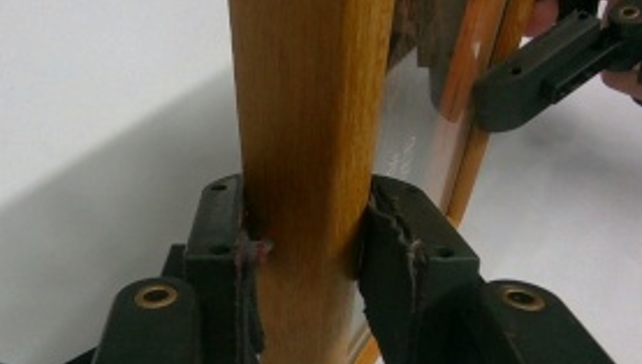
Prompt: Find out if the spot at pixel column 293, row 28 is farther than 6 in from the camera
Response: No.

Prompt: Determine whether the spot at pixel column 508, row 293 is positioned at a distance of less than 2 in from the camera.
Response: No.

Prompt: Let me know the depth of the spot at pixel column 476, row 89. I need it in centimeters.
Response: 16.5 cm.

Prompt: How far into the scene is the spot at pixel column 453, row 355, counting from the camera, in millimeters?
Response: 80 mm.

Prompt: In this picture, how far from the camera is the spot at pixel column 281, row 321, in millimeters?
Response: 112 mm.

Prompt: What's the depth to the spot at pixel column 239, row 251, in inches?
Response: 3.1 in.

